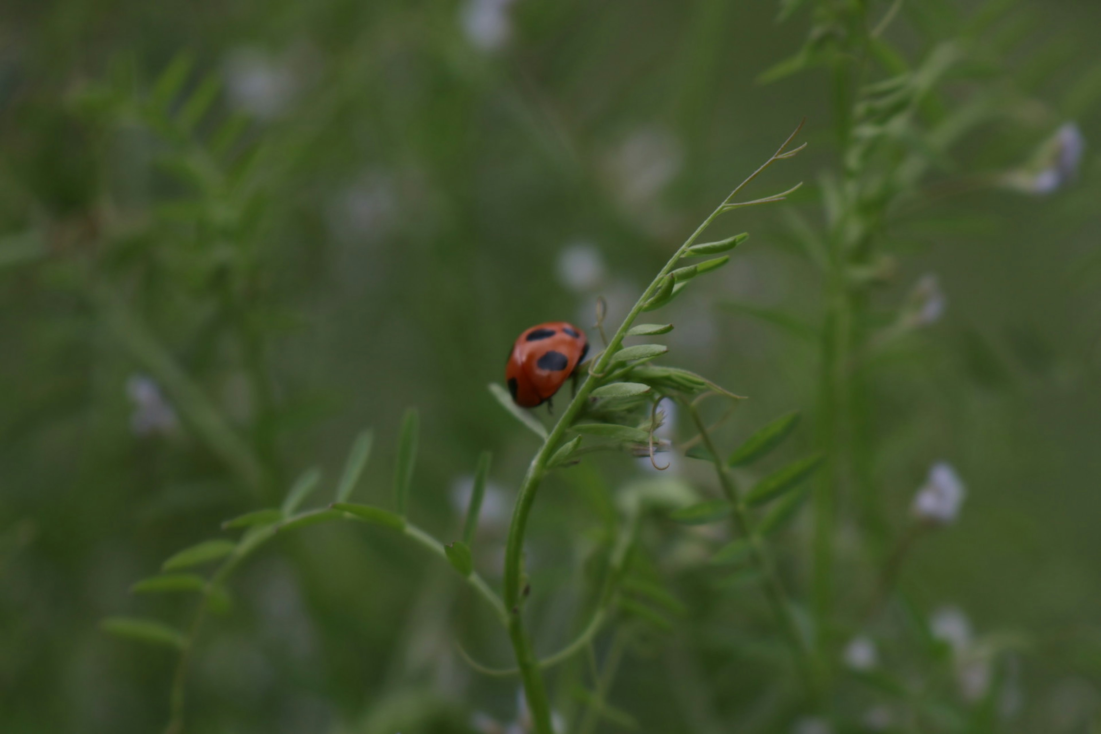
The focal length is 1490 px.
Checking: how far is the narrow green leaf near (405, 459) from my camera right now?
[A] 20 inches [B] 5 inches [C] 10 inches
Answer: [B] 5 inches
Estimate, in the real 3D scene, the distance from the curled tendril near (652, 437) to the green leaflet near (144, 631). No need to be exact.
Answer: 2 inches
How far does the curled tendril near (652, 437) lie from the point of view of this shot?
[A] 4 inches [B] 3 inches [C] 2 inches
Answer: [A] 4 inches
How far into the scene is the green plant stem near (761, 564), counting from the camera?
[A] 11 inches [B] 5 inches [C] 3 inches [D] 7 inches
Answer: [B] 5 inches
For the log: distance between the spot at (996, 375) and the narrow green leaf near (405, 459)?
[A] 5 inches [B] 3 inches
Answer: [B] 3 inches
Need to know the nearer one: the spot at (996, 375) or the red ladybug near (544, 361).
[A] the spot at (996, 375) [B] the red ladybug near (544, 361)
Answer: [B] the red ladybug near (544, 361)
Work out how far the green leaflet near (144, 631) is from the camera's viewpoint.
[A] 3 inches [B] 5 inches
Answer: [B] 5 inches
